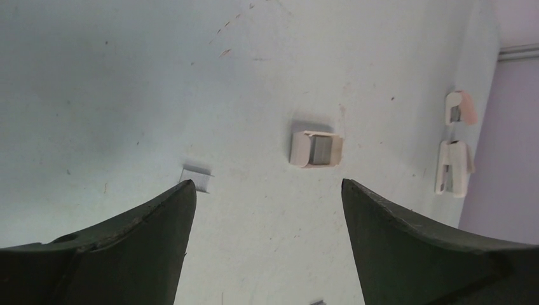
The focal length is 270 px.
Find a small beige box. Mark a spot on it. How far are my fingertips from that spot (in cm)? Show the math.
Where the fingertips would meet: at (268, 185), depth: about 14.9 cm
Small beige box: at (317, 146), depth: about 26.4 cm
Forward = object depth - fingertip depth = 26.4 - 14.9 = 11.5 cm
Right of the fingertips: about 4.6 cm
Down from the fingertips: about -2.4 cm
Total distance = sqrt(forward^2 + right^2 + down^2) = sqrt(11.5^2 + 4.6^2 + (-2.4)^2) = 12.6 cm
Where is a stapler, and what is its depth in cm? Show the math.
Position in the image: (455, 161)
Opposite edges: (453, 195), (459, 141)
Size in the image = sqrt((459 - 453)^2 + (195 - 141)^2) = 54 px
Real size: about 10.2 cm
Depth = focal length * real size / size in the image = 270 * 10.2 / 54 = 51.0 cm
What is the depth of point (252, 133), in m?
0.219
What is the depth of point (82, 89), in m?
0.142
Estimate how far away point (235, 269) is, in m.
0.226
